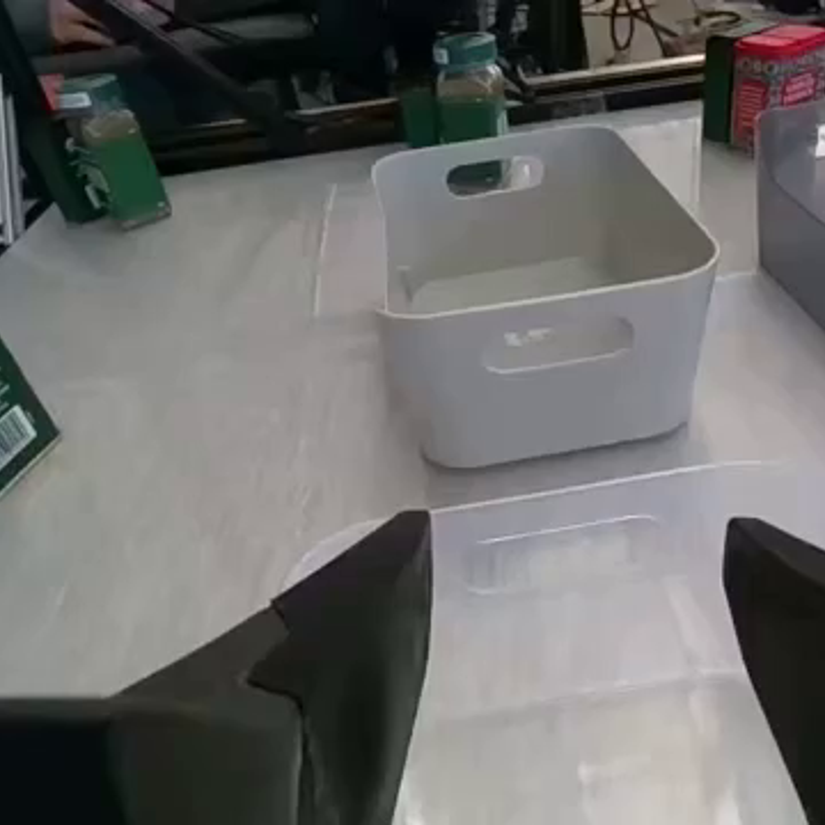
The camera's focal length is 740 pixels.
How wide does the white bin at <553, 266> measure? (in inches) I'd estimate 5.0 in.
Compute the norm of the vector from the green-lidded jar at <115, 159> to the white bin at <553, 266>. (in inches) Straight line: 14.4 in.
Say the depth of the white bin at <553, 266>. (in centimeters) Maybe 46.9 cm.
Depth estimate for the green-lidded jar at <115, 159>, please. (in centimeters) The camera is 57.2 cm from the green-lidded jar at <115, 159>.
